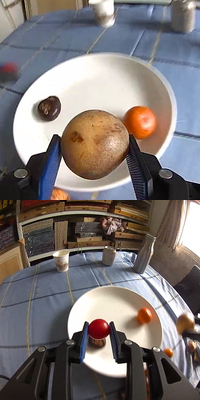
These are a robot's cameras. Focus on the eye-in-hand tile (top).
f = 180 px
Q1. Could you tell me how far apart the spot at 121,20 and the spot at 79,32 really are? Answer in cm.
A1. About 13.7 cm apart.

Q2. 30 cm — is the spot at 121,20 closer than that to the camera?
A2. No.

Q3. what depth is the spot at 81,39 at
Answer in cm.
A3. It's about 48.5 cm away.

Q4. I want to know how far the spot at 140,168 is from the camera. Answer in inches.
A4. Roughly 3.5 in.

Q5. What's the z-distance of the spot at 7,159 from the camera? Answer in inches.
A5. I'd say 11.0 in.

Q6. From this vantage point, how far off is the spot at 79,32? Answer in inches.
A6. 20.4 in, roughly.

